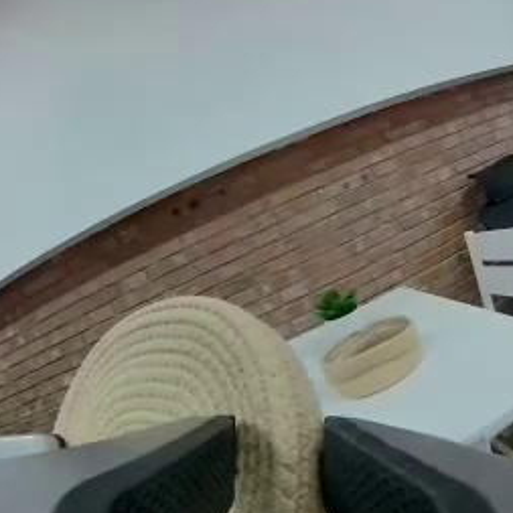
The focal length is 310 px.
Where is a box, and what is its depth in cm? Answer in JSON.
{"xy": [372, 353], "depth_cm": 57.2}
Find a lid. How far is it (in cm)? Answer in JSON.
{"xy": [183, 390], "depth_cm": 13.5}
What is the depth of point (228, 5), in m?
0.984
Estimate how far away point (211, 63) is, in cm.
99.4
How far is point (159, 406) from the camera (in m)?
0.140
